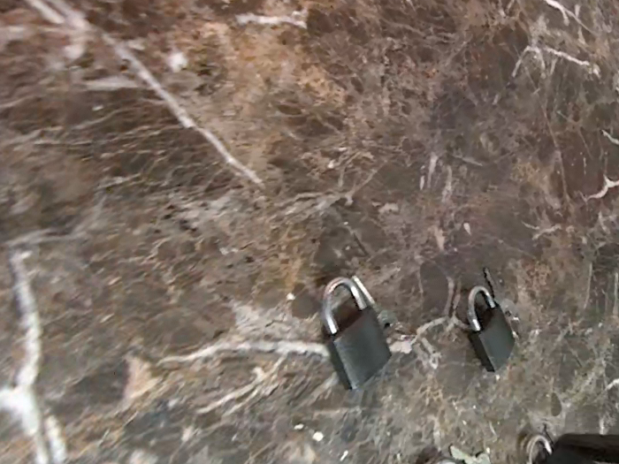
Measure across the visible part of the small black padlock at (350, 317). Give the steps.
Physical size ≈ 5.1 cm
Endpoints: (338, 279), (369, 379)
Size in pixels = √((369 − 338)² + (379 − 279)²) = 105 px
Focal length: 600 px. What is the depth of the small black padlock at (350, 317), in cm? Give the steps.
Depth = focal length × physical size / size in pixels = 600 × 5.1 / 105 = 29.1 cm
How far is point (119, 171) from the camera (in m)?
0.235
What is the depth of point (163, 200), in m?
0.246
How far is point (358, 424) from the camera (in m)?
0.309
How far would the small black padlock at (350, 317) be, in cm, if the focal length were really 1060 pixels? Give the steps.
Depth = focal length × physical size / size in pixels = 1060 × 5.1 / 105 = 51.5 cm
